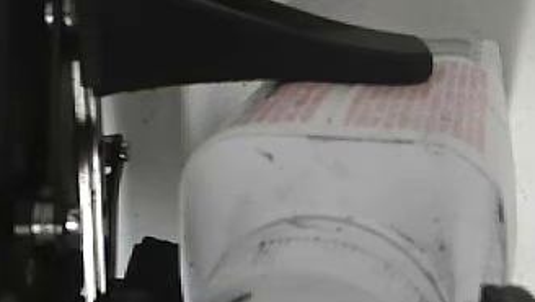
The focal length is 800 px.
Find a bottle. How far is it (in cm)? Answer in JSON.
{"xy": [346, 216], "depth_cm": 12.3}
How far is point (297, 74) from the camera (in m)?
0.161
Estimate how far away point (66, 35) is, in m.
0.158
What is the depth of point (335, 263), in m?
0.113
